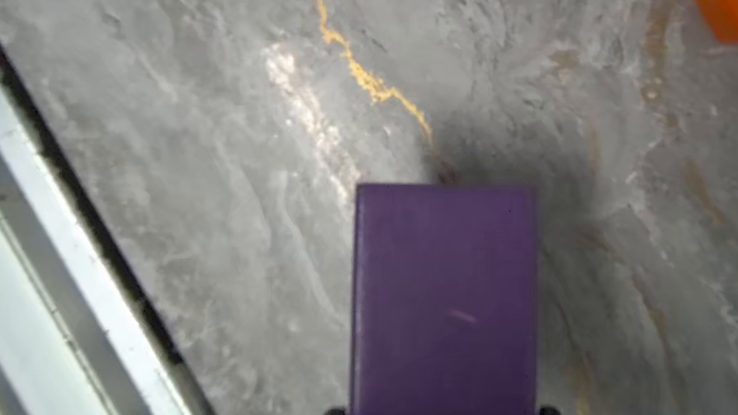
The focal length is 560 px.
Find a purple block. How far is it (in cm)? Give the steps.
Location: (446, 242)
Endpoints: (351, 396), (535, 401)
Apparent size = √((535 - 351)² + (401 - 396)²) = 184 px
Physical size ≈ 2.9 cm
Distance = focal length × physical size / apparent size = 560 × 2.9 / 184 = 8.8 cm
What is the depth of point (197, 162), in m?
0.128
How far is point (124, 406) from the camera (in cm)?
13.5
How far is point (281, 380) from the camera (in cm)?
12.9
